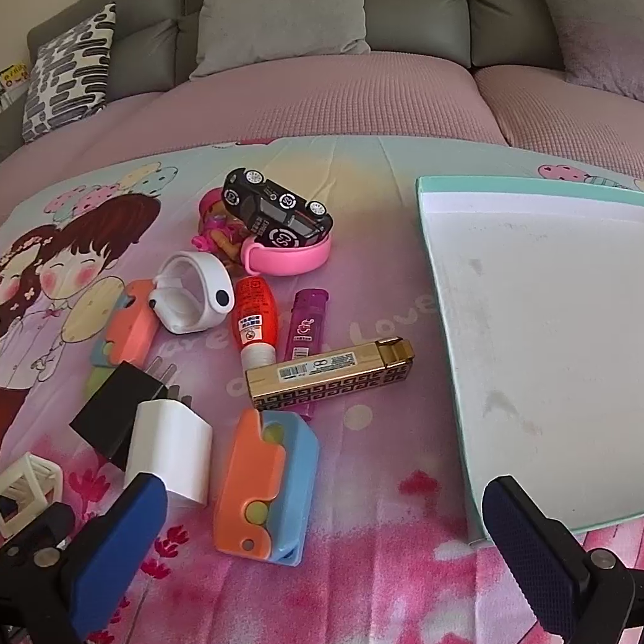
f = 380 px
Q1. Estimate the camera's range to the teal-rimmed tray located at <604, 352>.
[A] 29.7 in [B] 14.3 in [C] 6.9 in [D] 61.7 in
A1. C

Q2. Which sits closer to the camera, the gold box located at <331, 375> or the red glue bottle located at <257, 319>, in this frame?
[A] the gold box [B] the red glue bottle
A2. A

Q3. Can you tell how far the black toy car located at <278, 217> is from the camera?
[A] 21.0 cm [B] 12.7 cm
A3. A

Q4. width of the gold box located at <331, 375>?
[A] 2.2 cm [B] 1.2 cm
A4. A

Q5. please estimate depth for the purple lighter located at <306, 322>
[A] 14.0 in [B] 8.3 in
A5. B

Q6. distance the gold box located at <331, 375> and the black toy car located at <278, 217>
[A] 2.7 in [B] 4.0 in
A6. B

